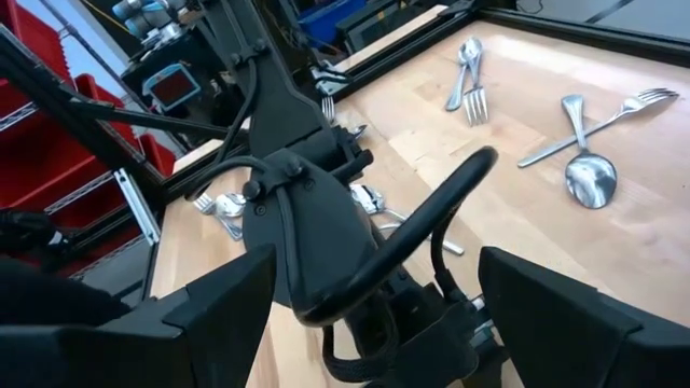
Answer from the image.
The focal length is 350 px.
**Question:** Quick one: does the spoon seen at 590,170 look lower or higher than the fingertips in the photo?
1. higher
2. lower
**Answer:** 1.

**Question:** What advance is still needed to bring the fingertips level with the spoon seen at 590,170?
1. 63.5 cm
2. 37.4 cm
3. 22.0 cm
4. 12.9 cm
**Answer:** 3.

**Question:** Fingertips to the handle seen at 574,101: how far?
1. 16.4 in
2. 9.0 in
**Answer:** 1.

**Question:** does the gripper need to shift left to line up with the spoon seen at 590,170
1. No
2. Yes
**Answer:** 1.

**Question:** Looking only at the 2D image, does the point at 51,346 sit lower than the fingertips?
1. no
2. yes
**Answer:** 2.

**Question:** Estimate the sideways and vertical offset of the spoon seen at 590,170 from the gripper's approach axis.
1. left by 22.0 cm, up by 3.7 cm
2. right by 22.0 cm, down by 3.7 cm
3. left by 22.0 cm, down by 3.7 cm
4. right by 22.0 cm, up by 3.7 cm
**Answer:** 2.

